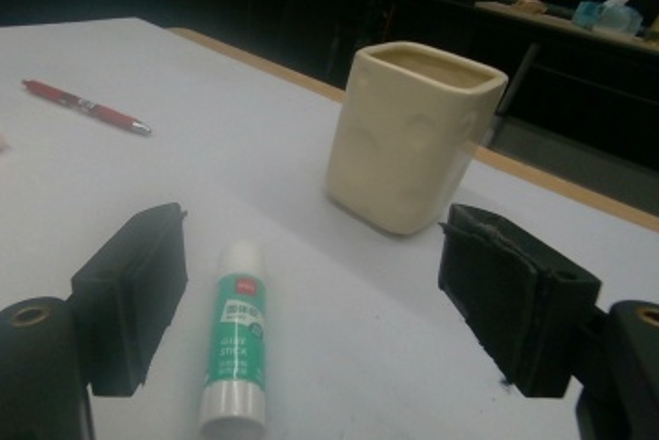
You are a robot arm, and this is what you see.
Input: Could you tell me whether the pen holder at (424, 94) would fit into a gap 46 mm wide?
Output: no
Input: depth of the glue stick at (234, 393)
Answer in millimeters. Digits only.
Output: 149
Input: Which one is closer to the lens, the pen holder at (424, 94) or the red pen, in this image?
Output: pen holder
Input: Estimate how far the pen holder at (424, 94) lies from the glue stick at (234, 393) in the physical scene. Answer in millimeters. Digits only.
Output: 183
